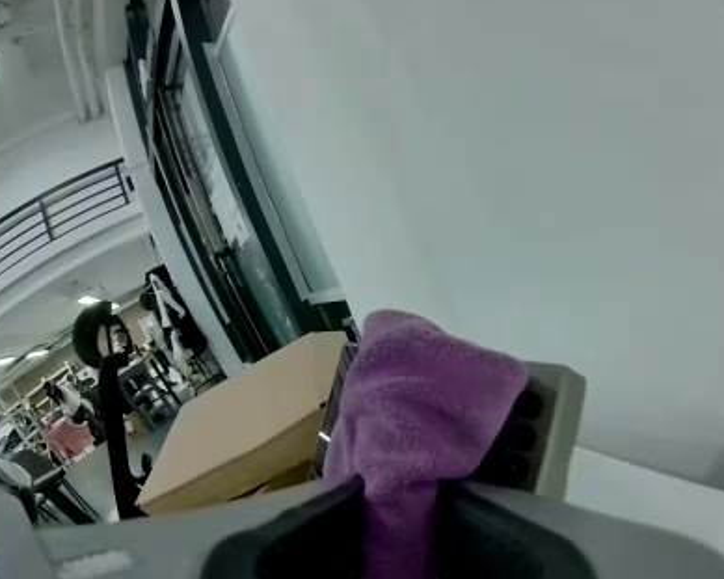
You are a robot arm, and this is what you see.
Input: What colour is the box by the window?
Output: The box is light brown.
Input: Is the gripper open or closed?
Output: The gripper is closed on the cloth.
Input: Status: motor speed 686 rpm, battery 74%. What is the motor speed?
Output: The motor speed is 686 rpm.
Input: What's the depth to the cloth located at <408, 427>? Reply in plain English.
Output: The cloth located at <408, 427> lies at roughly 8.8 centimetres from the camera.
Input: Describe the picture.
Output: A gripper holds a purple cloth in front of a grey object and a cardboard box, with a pale wall, a dark-framed window and a cluttered room with a railed upper level behind.
